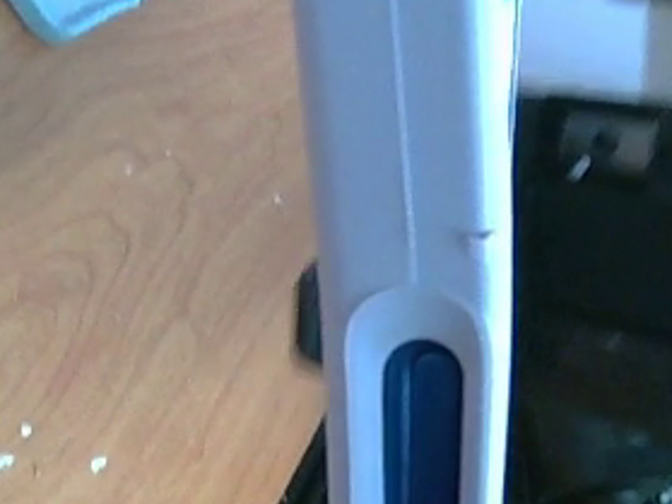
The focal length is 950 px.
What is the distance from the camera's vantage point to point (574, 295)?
19.5cm

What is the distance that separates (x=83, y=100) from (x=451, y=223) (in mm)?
369

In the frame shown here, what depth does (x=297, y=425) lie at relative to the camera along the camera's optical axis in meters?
0.446

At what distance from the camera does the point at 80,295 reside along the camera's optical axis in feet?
1.175

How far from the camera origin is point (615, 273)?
7.50 inches

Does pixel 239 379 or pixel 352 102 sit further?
pixel 239 379

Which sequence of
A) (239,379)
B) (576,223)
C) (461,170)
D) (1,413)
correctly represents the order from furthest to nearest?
(239,379), (1,413), (576,223), (461,170)

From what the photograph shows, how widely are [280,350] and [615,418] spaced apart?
0.278 meters

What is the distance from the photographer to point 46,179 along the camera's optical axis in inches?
14.39

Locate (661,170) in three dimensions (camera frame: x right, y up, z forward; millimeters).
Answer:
(63, 16, 180)

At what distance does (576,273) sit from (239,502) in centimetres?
23.8

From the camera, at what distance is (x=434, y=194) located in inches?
2.08

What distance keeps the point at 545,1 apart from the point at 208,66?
11.38 inches

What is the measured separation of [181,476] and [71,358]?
6.6 centimetres

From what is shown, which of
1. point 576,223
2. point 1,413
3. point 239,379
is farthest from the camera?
point 239,379

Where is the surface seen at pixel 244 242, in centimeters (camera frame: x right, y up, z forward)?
(-4.4, 0.4, 46.2)

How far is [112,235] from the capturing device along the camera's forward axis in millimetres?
384

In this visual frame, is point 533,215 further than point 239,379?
No

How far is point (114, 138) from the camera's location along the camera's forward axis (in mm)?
408

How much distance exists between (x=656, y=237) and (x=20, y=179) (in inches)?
9.68

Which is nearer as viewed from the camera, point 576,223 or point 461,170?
point 461,170

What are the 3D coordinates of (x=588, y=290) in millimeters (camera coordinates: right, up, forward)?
(53, -8, 194)

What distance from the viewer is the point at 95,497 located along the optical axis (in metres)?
0.328
